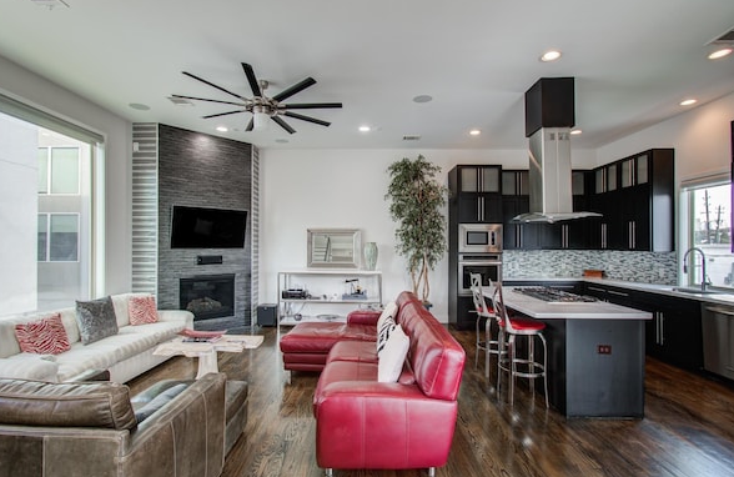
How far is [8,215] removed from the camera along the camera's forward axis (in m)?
3.39

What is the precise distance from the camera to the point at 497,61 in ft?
10.6

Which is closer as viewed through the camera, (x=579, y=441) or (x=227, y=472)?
(x=227, y=472)

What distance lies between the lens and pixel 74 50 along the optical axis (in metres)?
3.11

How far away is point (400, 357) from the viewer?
2.22 m

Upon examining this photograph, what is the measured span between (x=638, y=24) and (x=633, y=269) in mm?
4060

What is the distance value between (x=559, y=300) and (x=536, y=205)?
106 cm

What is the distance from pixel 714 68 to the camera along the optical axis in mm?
3417

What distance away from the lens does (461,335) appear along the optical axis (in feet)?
17.8

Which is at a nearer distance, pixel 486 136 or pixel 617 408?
pixel 617 408

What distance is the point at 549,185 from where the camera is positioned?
3619 millimetres

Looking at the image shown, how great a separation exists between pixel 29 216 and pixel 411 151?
5.37 metres

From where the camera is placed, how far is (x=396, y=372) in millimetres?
2198

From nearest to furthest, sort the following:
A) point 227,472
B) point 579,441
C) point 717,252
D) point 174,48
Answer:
1. point 227,472
2. point 579,441
3. point 174,48
4. point 717,252

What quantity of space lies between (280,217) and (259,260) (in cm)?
88

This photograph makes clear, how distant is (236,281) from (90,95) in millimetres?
3154

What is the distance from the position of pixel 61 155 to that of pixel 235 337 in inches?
130

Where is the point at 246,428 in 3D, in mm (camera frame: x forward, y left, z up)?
(2634, 947, -1495)

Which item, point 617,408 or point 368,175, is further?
point 368,175

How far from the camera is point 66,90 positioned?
395 centimetres

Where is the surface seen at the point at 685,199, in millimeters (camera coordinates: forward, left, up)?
(4656, -4296, 526)

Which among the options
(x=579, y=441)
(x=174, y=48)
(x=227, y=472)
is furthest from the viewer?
(x=174, y=48)

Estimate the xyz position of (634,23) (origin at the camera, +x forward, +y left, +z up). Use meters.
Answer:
(2.67, -2.06, 1.66)
